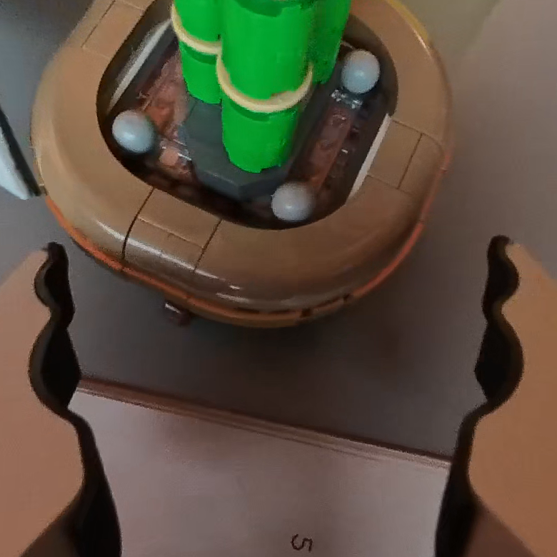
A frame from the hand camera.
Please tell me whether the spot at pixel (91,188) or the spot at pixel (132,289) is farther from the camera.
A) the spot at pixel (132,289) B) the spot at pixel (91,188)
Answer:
A) the spot at pixel (132,289)
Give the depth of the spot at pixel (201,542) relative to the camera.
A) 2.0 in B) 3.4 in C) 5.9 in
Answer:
C) 5.9 in
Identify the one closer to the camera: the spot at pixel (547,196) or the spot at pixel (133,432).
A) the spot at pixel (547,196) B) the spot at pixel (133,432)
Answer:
B) the spot at pixel (133,432)
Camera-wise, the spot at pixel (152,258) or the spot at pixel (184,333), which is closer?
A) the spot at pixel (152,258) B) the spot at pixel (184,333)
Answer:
A) the spot at pixel (152,258)
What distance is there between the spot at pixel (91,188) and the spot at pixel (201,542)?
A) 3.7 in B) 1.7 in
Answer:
A) 3.7 in
